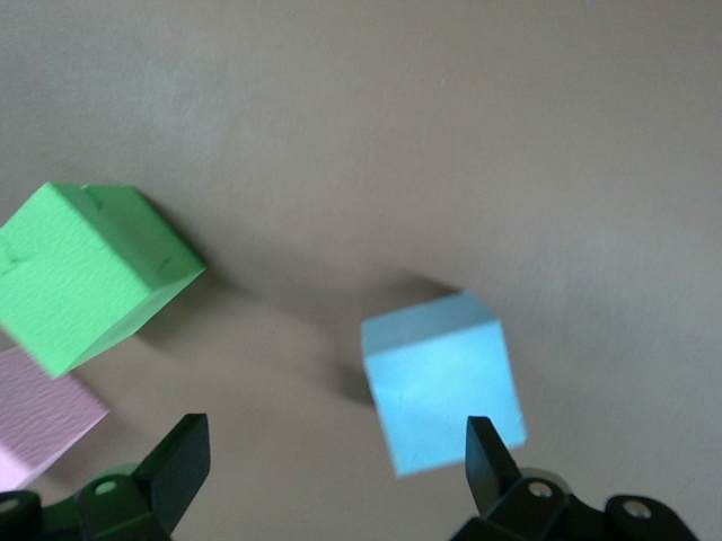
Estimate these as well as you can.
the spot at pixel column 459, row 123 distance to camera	227 mm.
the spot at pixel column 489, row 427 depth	139 mm.
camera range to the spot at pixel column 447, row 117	227 mm.
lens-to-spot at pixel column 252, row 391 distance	254 mm.
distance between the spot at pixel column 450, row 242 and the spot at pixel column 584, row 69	111 mm.
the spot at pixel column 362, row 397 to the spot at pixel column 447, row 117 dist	162 mm.
